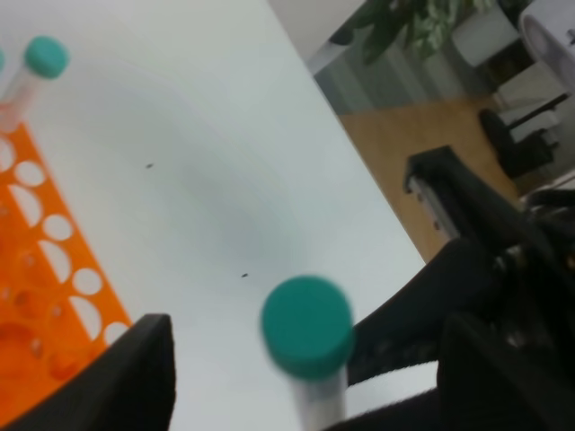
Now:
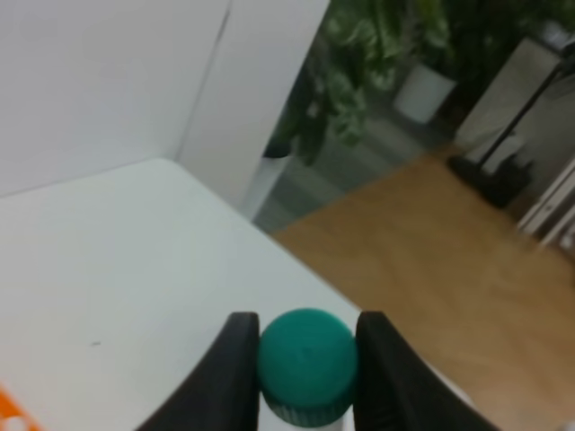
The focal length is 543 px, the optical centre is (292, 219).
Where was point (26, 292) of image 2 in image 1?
[95, 77]
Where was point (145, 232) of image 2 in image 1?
[228, 62]
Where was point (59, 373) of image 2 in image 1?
[117, 183]
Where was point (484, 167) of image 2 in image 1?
[513, 132]
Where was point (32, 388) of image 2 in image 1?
[86, 189]
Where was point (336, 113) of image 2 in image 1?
[424, 15]
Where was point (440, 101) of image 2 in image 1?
[496, 50]
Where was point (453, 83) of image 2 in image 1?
[516, 35]
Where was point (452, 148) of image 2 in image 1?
[489, 102]
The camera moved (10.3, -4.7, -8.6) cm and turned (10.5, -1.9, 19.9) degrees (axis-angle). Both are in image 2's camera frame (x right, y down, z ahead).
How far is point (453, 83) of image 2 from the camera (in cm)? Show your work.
Same point in image 1: (516, 35)
Lens distortion: small
Corrected for the turn = (516, 35) rotated by (-10.5, 1.9, -19.9) degrees = (468, 73)
Parallax in x = 468 − 453 = 15 px
Pixels from centre = 468 − 292 = 176 px
Depth = (focal length × move right − pixels from centre × move ahead) / parallax = (543 × 10.3 − 176 × (-8.6)) / 15 = (5592.9 − (-1513.6)) / 15 = 7106.5 / 15 = 473.8 cm
